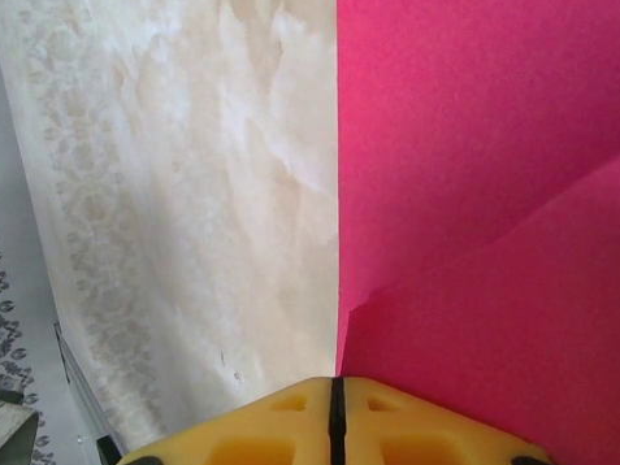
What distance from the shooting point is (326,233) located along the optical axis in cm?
9.6

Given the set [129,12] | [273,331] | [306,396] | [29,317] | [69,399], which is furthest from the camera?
[69,399]

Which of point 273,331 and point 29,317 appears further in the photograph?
point 29,317

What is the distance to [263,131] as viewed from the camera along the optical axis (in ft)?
0.348

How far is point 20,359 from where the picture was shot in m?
0.602

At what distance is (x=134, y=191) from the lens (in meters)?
0.197

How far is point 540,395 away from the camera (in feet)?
0.207

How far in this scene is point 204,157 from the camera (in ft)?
0.441

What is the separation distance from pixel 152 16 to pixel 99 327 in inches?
9.97

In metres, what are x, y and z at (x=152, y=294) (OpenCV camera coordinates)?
(-0.063, 0.025, 0.211)

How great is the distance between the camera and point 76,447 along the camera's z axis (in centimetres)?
65.9

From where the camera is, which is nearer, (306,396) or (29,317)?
(306,396)

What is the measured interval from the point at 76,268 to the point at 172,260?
0.731ft

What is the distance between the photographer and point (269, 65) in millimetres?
98

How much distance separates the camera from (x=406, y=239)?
0.250ft

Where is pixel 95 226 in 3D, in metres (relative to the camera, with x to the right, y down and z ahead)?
(-0.114, -0.003, 0.277)

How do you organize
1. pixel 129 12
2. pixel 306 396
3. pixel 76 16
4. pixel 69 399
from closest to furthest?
pixel 306 396
pixel 129 12
pixel 76 16
pixel 69 399

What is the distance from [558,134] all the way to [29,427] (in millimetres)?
170

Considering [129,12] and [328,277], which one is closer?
[328,277]

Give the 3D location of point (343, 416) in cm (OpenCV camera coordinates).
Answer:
(0.5, 2.7, 7.7)

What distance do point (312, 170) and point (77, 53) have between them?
177 mm

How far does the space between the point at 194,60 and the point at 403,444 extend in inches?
3.92
